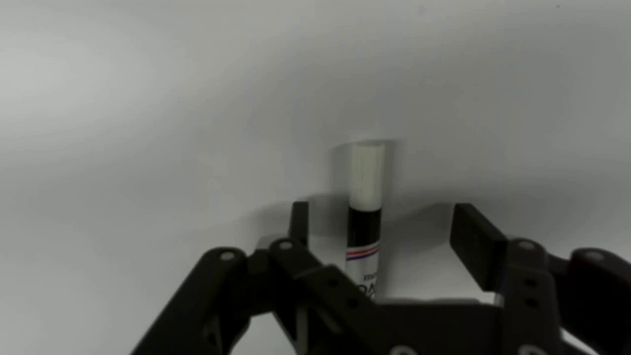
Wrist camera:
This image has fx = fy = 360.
camera depth of the pen at pixel (364, 227): 16.2 centimetres
depth to pixel (308, 45): 14.9 centimetres
pixel (41, 306) → the pen at pixel (364, 227) length: 17.8 centimetres
